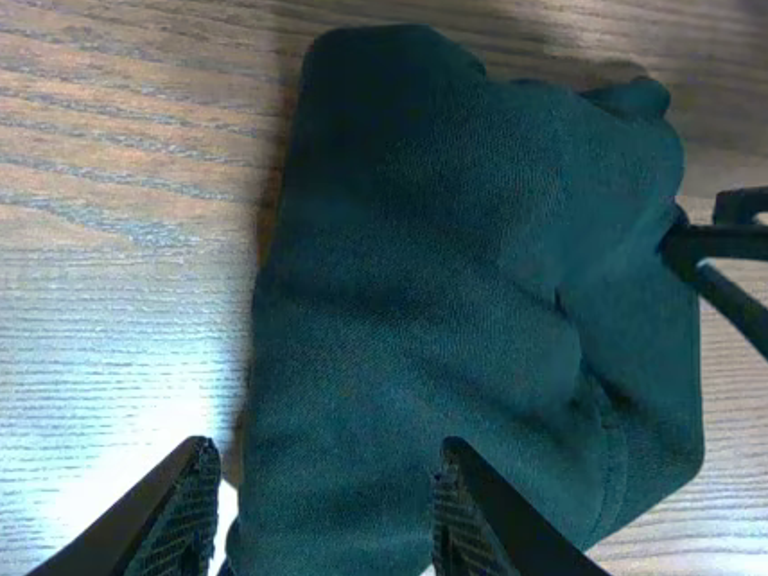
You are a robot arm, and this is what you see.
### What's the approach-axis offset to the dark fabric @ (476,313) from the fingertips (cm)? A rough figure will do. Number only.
8

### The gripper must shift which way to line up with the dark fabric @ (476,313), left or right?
right

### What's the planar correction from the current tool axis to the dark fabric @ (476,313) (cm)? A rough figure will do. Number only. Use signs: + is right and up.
(5, -2)

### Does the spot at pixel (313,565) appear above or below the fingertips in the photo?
below

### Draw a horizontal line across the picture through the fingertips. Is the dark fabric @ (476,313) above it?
yes

